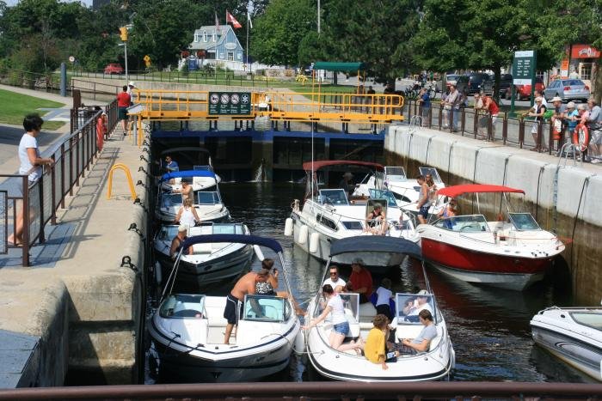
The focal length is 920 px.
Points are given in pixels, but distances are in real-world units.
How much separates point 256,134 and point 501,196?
19.7 metres

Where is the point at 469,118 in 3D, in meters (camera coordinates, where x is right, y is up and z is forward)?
(6.36, 3.11, 34.47)

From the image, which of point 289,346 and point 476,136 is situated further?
point 476,136

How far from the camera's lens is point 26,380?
341 inches

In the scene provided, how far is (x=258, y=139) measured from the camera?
4319 cm

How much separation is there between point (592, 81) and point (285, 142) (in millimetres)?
22246

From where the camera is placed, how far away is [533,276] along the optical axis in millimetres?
21516

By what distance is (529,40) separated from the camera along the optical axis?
44906 millimetres

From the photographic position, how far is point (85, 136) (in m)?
24.6

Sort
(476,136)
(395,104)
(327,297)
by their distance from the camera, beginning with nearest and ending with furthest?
(327,297), (476,136), (395,104)

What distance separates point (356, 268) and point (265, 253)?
27.4 ft

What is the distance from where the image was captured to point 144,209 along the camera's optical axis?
20062 mm

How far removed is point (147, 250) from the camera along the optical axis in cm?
2114

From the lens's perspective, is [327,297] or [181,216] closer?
[327,297]

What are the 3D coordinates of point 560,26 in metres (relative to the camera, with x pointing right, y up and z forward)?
(10.04, 6.76, 35.47)

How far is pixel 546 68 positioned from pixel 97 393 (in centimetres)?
4345

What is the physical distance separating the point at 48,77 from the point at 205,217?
1871 inches

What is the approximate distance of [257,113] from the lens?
42.9m

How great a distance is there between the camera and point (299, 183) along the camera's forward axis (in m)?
43.0

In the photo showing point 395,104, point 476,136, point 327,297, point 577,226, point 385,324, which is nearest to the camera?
point 385,324

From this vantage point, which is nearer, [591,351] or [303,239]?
[591,351]

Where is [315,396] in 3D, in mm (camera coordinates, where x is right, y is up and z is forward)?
(94, -1303, 6082)

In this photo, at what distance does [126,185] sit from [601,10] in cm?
2111
